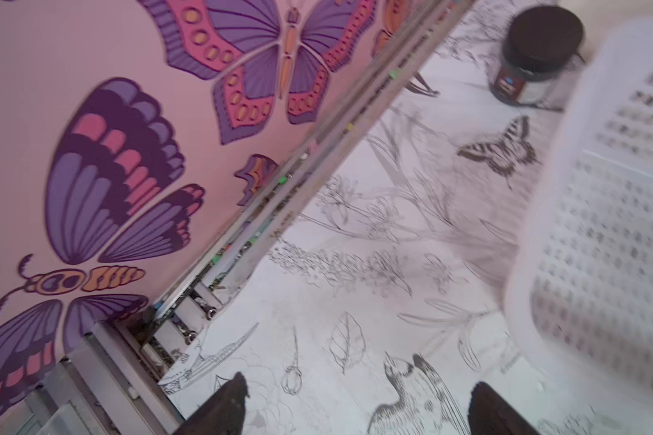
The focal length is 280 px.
Distance of the white basket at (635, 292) from the gripper fingertips?
11.5 in
